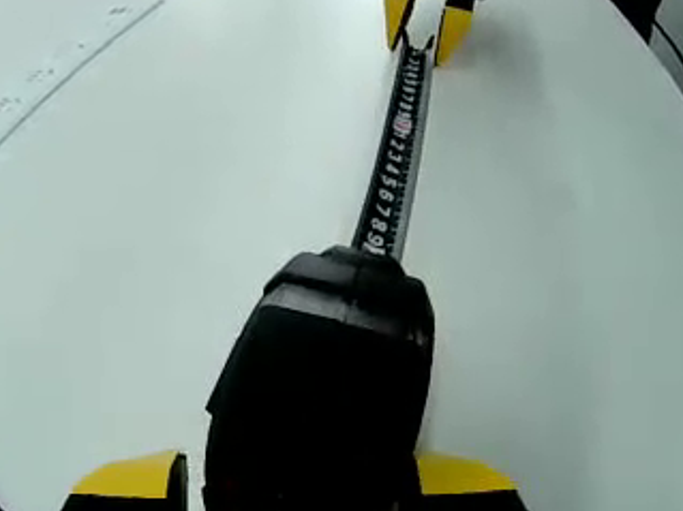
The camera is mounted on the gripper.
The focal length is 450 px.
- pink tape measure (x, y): no pink tape measure visible
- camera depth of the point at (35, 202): 21 centimetres
